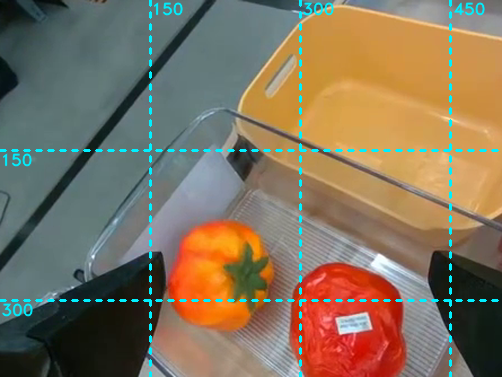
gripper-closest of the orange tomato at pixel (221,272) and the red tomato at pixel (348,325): The red tomato
